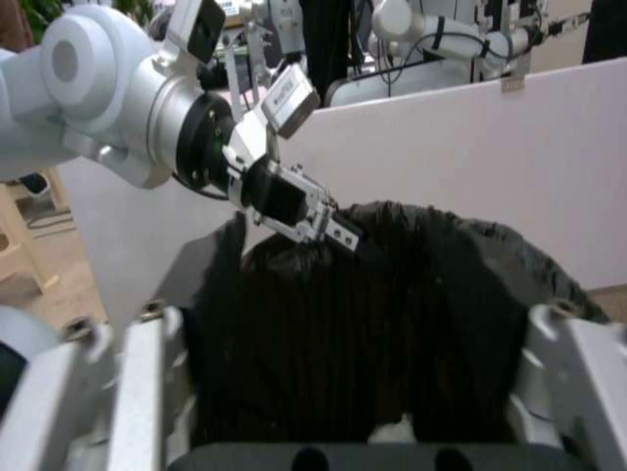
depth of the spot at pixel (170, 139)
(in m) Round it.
0.30m
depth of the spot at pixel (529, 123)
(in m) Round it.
0.64m
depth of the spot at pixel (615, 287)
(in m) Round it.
0.77m
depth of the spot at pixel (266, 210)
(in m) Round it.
0.28m
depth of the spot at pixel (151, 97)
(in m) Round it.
0.30m
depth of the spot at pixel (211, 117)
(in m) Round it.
0.30m
